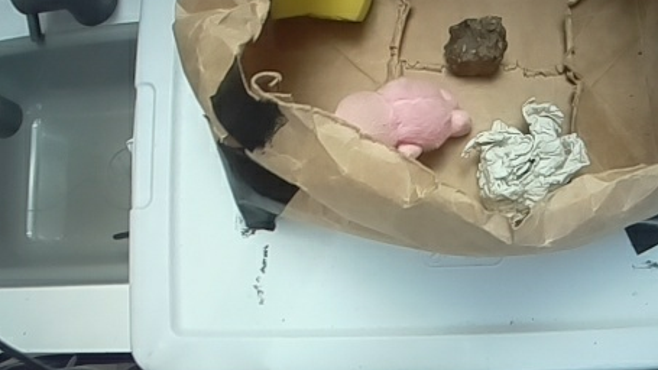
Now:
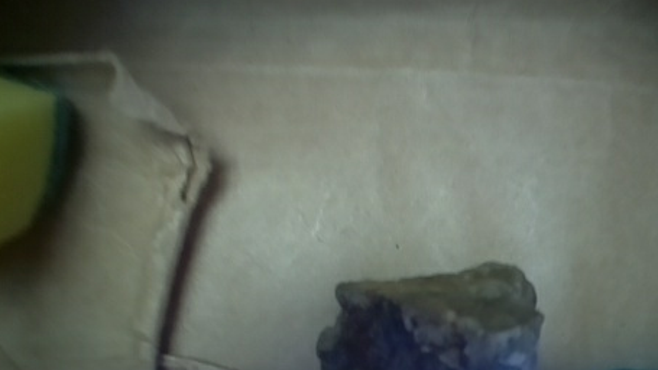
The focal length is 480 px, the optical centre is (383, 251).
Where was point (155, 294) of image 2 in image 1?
[394, 42]
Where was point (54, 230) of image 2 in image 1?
[364, 26]
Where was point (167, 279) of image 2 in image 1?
[397, 38]
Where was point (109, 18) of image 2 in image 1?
out of view
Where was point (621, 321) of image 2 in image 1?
[538, 47]
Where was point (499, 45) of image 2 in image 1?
out of view
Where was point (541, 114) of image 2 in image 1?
out of view
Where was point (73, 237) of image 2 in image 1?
[369, 28]
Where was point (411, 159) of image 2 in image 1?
[468, 4]
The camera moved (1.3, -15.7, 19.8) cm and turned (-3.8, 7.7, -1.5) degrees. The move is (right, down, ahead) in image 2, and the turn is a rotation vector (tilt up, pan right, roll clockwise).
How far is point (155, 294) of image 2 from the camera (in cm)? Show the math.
Same point in image 1: (394, 42)
Lens distortion: small
With the camera's turn undone = (394, 42) rotated by (3.8, -7.7, 1.5) degrees = (335, 1)
Disparity in y = 1 - 294 = -293 px
Pixels from centre = 1 - 251 = -250 px
Depth = (focal length · move down - pixels from centre · move ahead) / disparity = (480 · (-15.7) - (-250) · 19.8) / (-293) = (-7536 - (-4950)) / (-293) = -2586 / (-293) = 8.8 cm
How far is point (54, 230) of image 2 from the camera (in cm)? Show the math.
Same point in image 1: (364, 26)
Lens distortion: too large to triangulate
Depth ≈ 8.4 cm
